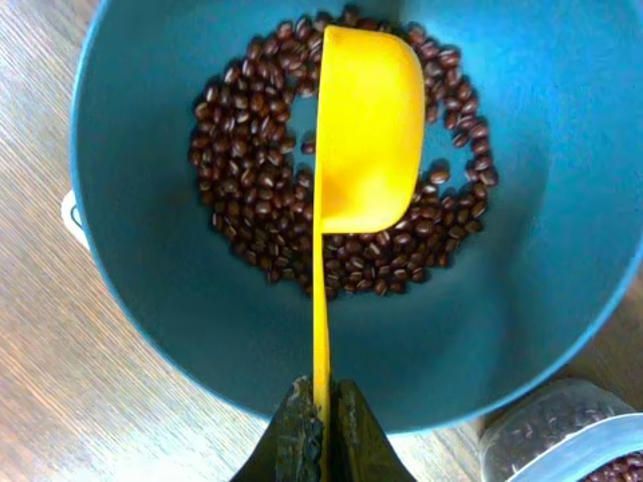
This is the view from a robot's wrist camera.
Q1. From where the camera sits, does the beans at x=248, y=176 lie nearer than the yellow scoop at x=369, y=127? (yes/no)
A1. no

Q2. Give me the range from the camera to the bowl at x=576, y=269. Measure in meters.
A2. 0.141 m

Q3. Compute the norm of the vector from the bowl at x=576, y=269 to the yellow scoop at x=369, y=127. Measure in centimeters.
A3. 8.4 cm

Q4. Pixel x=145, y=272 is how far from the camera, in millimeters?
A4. 150 mm

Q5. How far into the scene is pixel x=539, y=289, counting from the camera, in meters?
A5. 0.152 m

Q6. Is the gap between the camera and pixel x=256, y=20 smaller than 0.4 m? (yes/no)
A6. yes

